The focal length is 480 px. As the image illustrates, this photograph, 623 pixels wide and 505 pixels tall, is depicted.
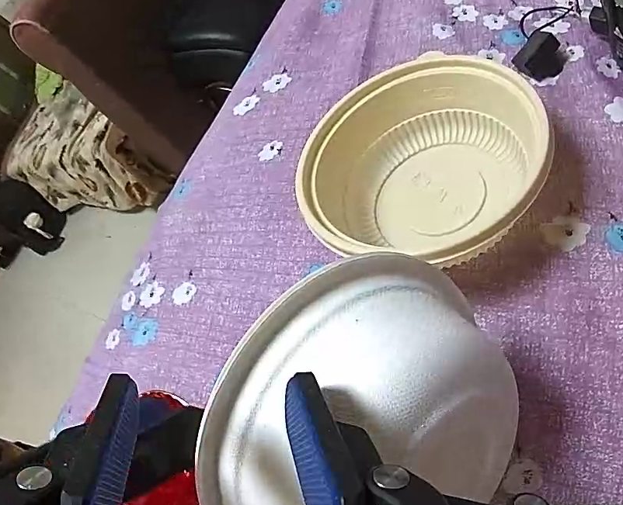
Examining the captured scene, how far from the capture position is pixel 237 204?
36.0 centimetres

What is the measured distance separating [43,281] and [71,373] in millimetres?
736

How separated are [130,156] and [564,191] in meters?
1.472

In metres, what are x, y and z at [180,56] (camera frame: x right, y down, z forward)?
(-0.351, -0.562, 1.237)

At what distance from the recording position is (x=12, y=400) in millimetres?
1819

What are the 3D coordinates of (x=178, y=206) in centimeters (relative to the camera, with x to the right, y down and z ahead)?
(-11.3, -4.0, 39.7)

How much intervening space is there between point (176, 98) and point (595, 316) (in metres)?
1.337

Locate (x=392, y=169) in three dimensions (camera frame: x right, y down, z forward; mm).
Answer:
(53, -53, 302)

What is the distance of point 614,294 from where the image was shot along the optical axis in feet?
0.645

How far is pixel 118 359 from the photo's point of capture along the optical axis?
343 mm

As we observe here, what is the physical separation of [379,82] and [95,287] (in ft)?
6.096

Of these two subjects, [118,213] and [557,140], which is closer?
[557,140]

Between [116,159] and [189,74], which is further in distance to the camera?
[116,159]

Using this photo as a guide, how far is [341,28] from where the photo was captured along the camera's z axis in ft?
1.350

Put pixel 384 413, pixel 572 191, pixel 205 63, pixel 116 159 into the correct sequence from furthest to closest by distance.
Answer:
pixel 116 159, pixel 205 63, pixel 572 191, pixel 384 413

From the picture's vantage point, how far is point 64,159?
1729mm

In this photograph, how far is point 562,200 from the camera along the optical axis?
0.233 meters

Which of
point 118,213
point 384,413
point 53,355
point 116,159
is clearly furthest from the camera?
point 118,213

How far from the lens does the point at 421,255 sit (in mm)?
203

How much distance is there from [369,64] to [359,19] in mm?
72

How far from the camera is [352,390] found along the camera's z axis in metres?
0.125

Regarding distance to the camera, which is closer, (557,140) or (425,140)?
(557,140)

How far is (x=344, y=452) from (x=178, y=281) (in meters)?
0.285
